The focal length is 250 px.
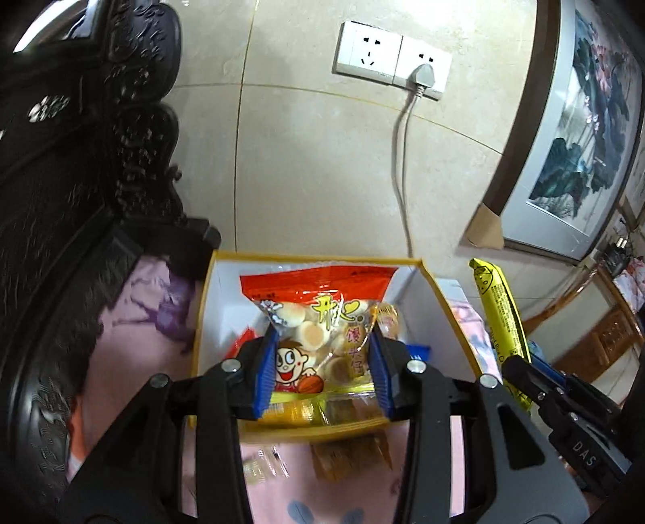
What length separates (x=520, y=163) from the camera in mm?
325

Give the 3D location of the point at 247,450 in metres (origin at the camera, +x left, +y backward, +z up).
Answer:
(0.091, -0.225, -0.237)

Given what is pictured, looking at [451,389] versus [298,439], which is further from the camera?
[298,439]

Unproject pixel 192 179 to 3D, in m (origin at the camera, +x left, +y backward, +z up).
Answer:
(0.224, -0.376, 0.135)

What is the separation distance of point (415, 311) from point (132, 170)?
504 millimetres

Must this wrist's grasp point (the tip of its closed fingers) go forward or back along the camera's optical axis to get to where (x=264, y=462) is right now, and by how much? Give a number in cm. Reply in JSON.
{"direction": "forward", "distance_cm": 8.0}

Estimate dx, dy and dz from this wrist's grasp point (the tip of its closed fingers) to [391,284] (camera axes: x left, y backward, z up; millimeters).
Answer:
(-119, -282, -13)

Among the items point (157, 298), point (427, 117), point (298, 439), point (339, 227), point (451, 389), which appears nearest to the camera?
point (451, 389)

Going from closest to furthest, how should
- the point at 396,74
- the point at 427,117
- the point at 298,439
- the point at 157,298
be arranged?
the point at 298,439
the point at 396,74
the point at 427,117
the point at 157,298

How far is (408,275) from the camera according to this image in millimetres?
399

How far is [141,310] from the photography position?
330 mm

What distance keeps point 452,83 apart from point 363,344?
0.40m

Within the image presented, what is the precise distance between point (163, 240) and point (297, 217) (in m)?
0.24

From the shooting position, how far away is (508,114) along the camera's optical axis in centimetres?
30.0

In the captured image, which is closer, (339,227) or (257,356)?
(257,356)

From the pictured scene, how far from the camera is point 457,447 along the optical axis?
251 millimetres

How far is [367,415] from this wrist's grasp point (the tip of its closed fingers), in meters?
0.16

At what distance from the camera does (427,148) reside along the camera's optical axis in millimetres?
358

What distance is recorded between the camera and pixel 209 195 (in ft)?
1.31

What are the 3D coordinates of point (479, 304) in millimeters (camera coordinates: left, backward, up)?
(-502, -665, -154)

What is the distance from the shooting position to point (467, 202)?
42.7cm

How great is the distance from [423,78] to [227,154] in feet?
1.05

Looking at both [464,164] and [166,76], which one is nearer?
[166,76]

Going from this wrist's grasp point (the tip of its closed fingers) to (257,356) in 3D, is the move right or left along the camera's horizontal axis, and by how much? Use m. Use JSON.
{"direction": "left", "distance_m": 0.024}

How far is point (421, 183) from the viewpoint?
0.40 m

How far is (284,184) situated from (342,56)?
22.9 centimetres

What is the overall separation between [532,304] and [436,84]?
3.040ft
